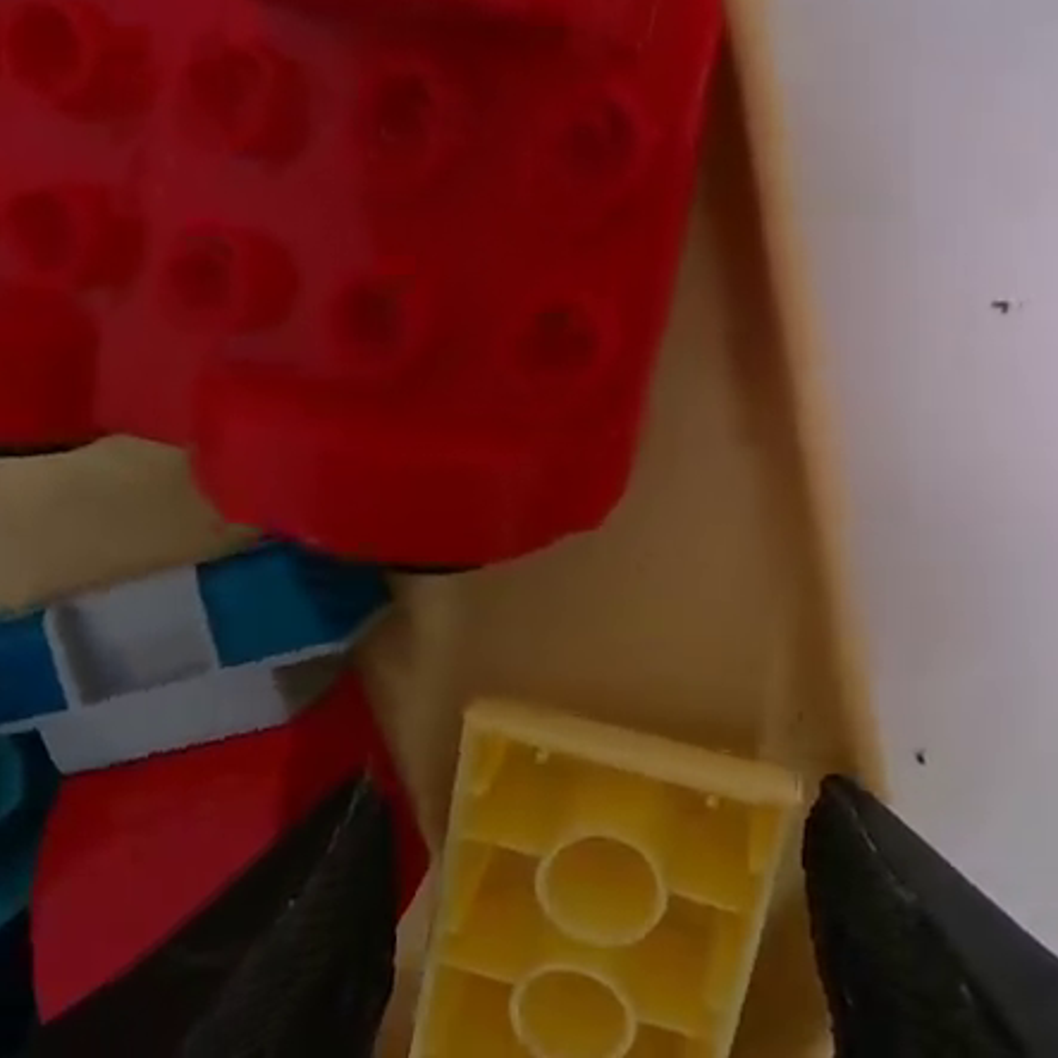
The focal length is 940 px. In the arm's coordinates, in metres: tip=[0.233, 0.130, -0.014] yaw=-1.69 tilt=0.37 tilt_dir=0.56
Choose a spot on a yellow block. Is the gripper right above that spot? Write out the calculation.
Yellow block: pixel (605, 896)
Going straight down, the gripper lands at: (596, 825)
Gap right in the picture ≈ 0.001 m
Gap up in the picture ≈ -0.007 m
Picture right, in the arm's axes = (cos(yaw), sin(yaw)) = (cos(-1.69), sin(-1.69)) = (-0.119, -0.993)
Picture up, in the arm's axes = (-sin(yaw), cos(yaw)) = (0.993, -0.119)
Move = gap right · picture right + gap up · picture up = 0.001 · (-0.119, -0.993) + (-0.007) · (0.993, -0.119) = (-0.007, 0.000) m
Target = tip + move = (0.233, 0.130) + (-0.007, 0.000) = (0.226, 0.130) m
Distance to move = √((-0.007)² + 0.000²) = 0.007 m
Lined up (within 0.02 m)? 0.007 < 0.02, so yes
